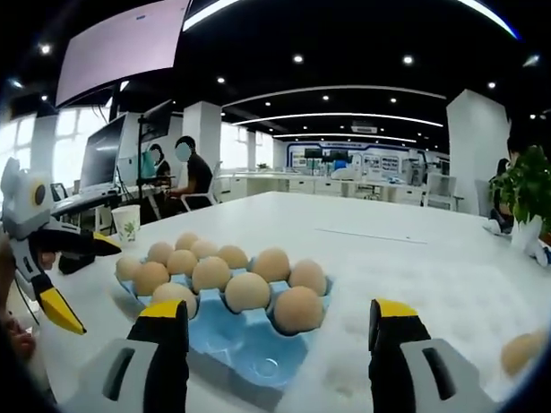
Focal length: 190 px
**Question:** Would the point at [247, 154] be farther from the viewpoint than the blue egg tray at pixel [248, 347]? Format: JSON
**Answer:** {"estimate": true}

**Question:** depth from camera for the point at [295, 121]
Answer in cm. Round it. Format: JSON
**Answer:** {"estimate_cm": 538}

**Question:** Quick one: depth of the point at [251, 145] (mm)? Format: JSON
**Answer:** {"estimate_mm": 5615}

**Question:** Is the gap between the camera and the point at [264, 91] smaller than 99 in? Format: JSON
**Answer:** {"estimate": false}

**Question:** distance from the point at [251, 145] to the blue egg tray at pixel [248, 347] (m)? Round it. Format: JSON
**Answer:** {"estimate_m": 5.90}

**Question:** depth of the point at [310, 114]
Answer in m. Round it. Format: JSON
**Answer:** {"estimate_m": 4.91}

